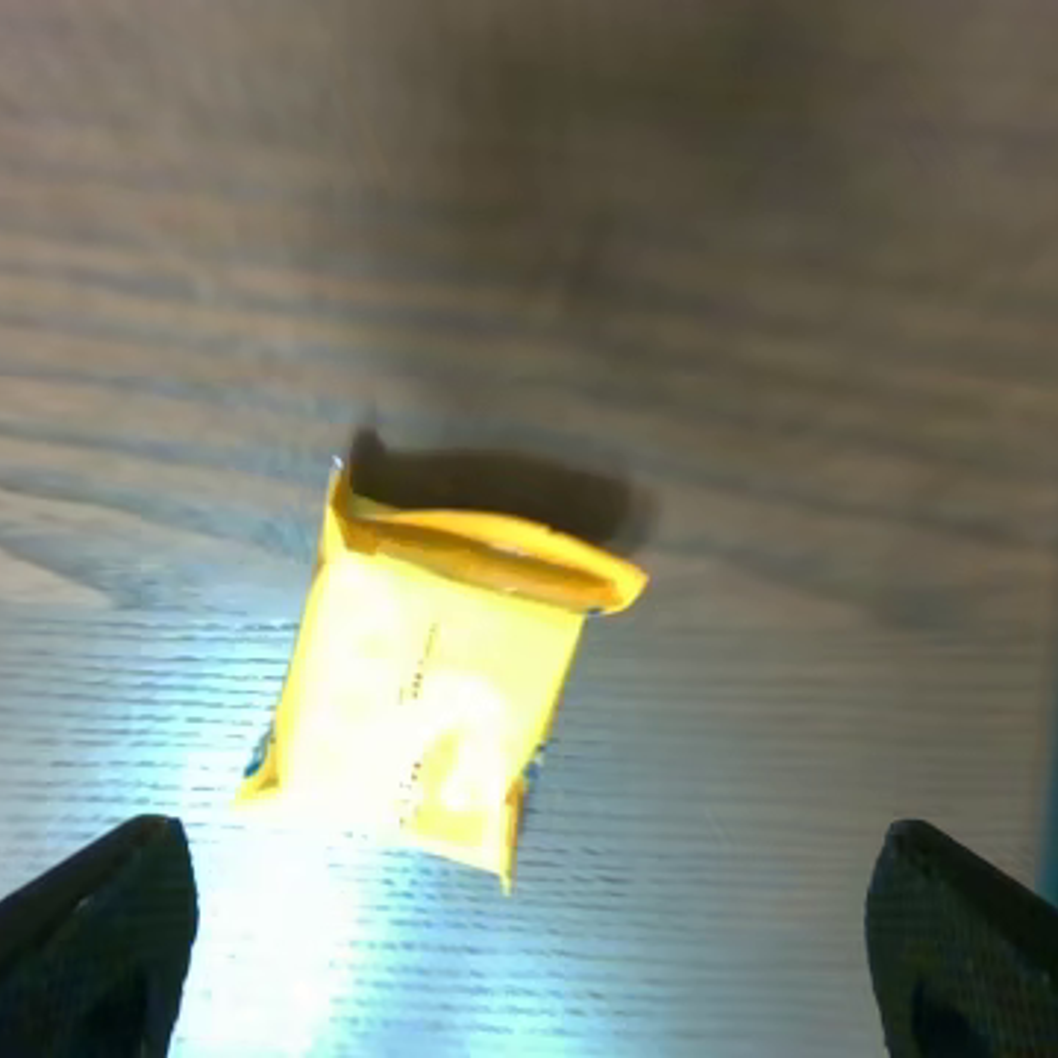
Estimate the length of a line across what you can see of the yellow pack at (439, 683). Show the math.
True size ~ 6.5 cm
Edges: (391, 836), (494, 514)
Apparent size = sqrt((494 - 391)**2 + (836 - 514)**2) = 338 px
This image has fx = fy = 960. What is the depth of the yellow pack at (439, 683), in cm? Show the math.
Depth = focal length * true size / apparent size = 960 * 6.5 / 338 = 18.5 cm
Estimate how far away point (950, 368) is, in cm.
19.8
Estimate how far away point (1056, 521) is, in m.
0.204
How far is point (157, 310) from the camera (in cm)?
19.0
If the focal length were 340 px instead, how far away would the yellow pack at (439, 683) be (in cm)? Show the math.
Depth = focal length * true size / apparent size = 340 * 6.5 / 338 = 6.5 cm
